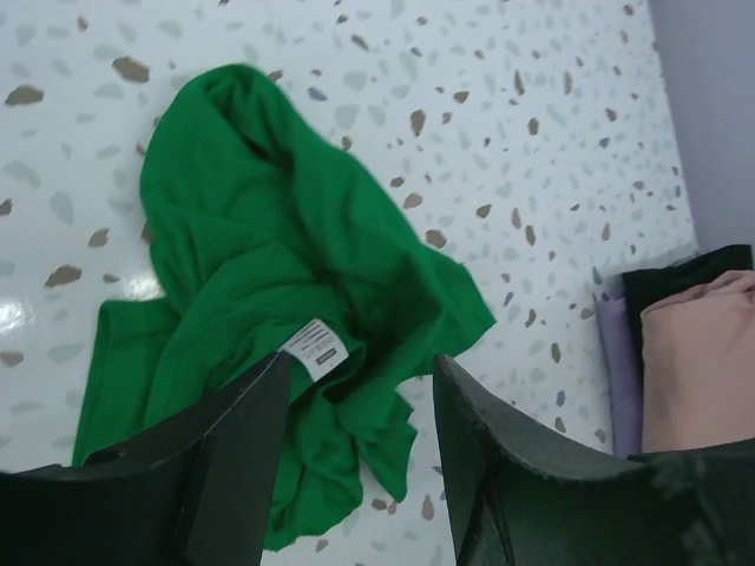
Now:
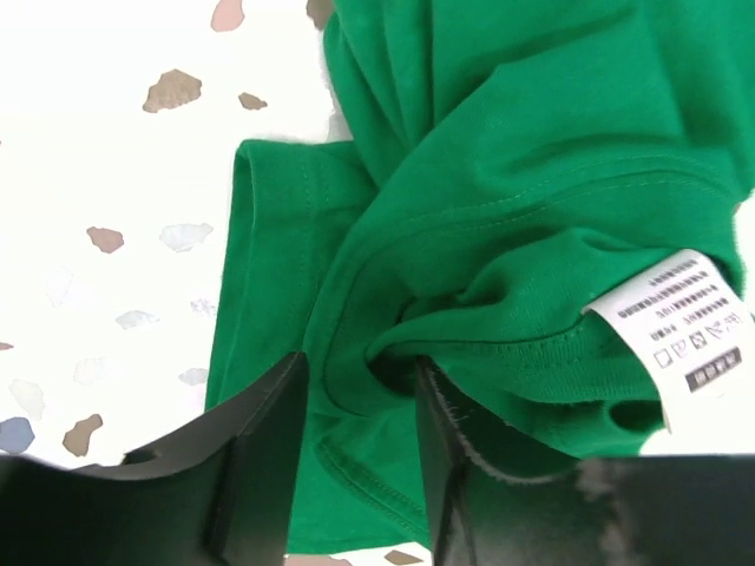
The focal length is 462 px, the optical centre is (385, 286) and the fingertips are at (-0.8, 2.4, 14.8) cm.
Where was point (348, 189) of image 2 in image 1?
[162, 320]
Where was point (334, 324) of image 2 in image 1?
[168, 391]
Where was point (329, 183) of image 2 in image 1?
[152, 318]
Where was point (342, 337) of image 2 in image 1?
[174, 397]
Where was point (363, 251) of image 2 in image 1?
[180, 347]
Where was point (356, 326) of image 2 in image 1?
[181, 389]
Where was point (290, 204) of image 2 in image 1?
[132, 330]
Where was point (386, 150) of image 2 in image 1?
[183, 298]
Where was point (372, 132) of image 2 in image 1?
[176, 291]
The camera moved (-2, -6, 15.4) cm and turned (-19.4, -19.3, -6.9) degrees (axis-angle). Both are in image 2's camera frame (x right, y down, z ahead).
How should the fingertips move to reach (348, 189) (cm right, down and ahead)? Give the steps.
Same point in image 1: (162, 320)
Lens distortion: small
Corrected for the turn = (162, 320) rotated by (19.4, 19.3, 6.9) degrees = (336, 147)
Disparity in y = 147 - 189 = -42 px
Pixels from centre = 147 - 286 = -139 px
Depth = (focal length * move down - pixels from centre * move ahead) / disparity = (462 * (-6) - (-139) * 15.4) / (-42) = (-2772 - (-2140.6)) / (-42) = -631.4 / (-42) = 15.0 cm
Right of the camera = (x - centre x) * depth / focal length = (348 - 385) * 15.0 / 462 = -1.2 cm
Down from the camera = (y - centre y) * depth / focal length = (189 - 286) * 15.0 / 462 = -3.1 cm
From the fingertips = (right, down, depth) - fingertips = (-1.2, -3.1, 15.0) - (-0.8, 2.4, 14.8) = (-0.4, -5.5, 0.2) cm
Would closing now pinch that exact spot? no
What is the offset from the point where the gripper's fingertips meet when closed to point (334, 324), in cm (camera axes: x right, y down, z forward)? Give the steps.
Same point in image 1: (168, 391)
Lens distortion: small
Corrected for the turn = (168, 391) rotated by (19.4, 19.3, 6.9) degrees = (339, 214)
Disparity in y = 214 - 324 = -110 px
Pixels from centre = 214 - 286 = -72 px
Depth = (focal length * move down - pixels from centre * move ahead) / disparity = (462 * (-6) - (-72) * 15.4) / (-110) = (-2772 - (-1108.8)) / (-110) = -1663.2 / (-110) = 15.1 cm
Right of the camera = (x - centre x) * depth / focal length = (334 - 385) * 15.1 / 462 = -1.7 cm
Down from the camera = (y - centre y) * depth / focal length = (324 - 286) * 15.1 / 462 = 1.2 cm
From the fingertips = (right, down, depth) - fingertips = (-1.7, 1.2, 15.1) - (-0.8, 2.4, 14.8) = (-0.9, -1.2, 0.3) cm
Would closing now pinch that exact spot? maybe
